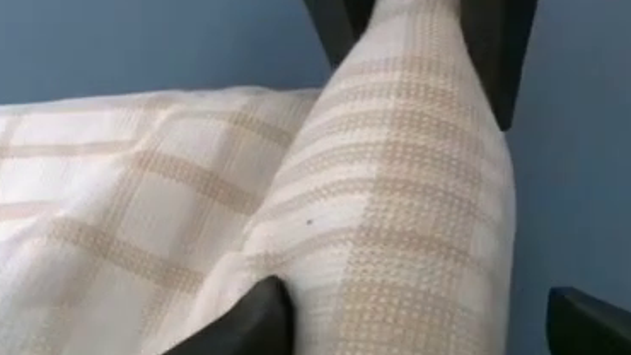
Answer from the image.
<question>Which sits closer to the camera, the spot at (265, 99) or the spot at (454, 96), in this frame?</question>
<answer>the spot at (454, 96)</answer>
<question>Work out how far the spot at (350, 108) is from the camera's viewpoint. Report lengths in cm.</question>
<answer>13.4 cm</answer>
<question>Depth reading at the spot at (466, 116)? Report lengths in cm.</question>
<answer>12.6 cm</answer>
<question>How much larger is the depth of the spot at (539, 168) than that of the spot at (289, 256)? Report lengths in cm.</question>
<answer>2.8 cm</answer>
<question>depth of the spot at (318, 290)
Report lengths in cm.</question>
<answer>11.1 cm</answer>
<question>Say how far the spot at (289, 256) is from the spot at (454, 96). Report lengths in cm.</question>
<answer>5.2 cm</answer>
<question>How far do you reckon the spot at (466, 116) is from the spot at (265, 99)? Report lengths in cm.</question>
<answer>7.7 cm</answer>
